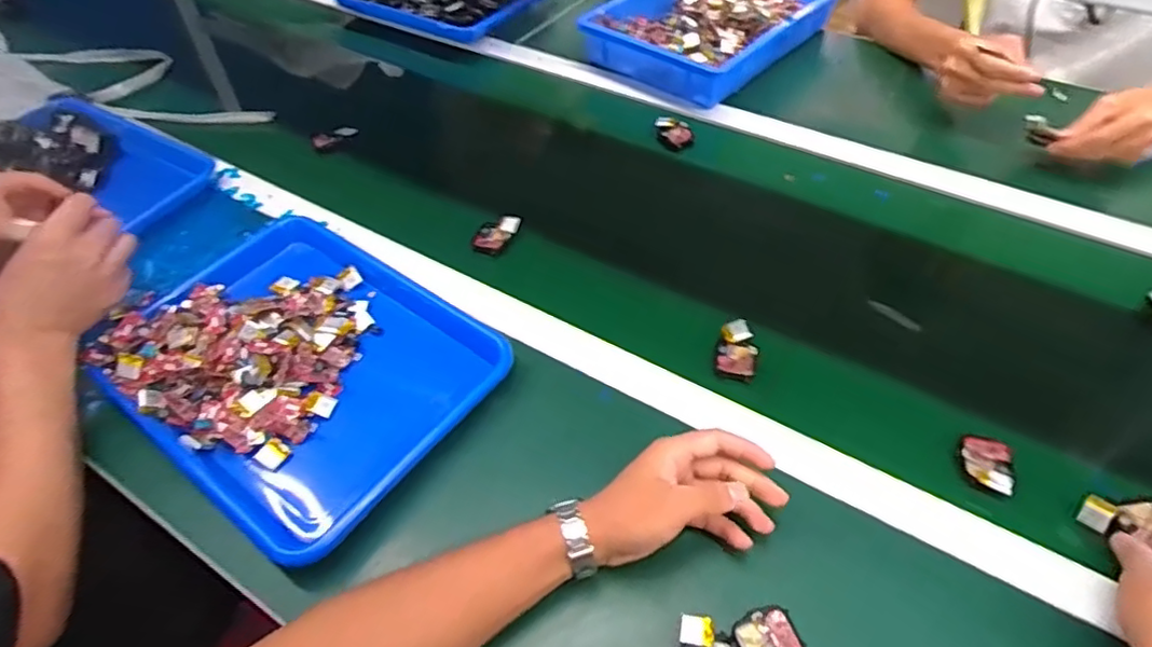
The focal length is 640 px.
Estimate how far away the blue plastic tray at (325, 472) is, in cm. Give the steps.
Opposite edges: (189, 481), (398, 273)
True size ≈ 27.6 cm
Size in the image = sqrt((398 - 189)^2 + (481 - 273)^2) = 295 px
Depth = focal length * true size / size in the image = 640 * 27.6 / 295 = 59.9 cm
